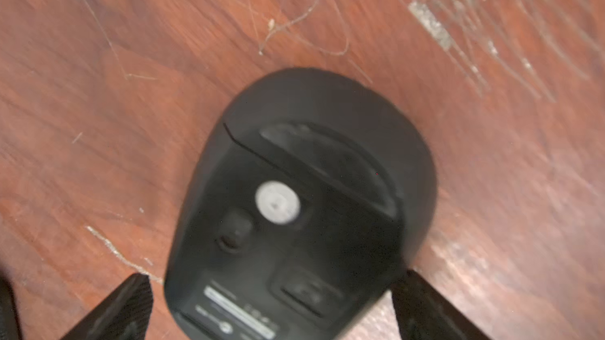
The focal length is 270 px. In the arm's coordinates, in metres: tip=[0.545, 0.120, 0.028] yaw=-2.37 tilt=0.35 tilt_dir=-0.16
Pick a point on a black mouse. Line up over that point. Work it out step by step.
Black mouse: pixel (310, 204)
Where the gripper would land: (276, 289)
Offset right in the picture ≈ 0.012 m
Offset up in the picture ≈ 0.038 m
Picture right, in the arm's axes = (cos(yaw), sin(yaw)) = (cos(-2.37), sin(-2.37)) = (-0.717, -0.697)
Picture up, in the arm's axes = (-sin(yaw), cos(yaw)) = (0.697, -0.717)
Move = offset right * picture right + offset up * picture up = 0.012 * (-0.717, -0.697) + 0.038 * (0.697, -0.717) = (0.018, -0.036) m
Goal = tip + move = (0.545, 0.120) + (0.018, -0.036) = (0.563, 0.084) m
Distance to move = sqrt(0.018^2 + (-0.036)^2) = 0.040 m
Already lined up (within 0.02 m)? 0.040 >= 0.02, so no
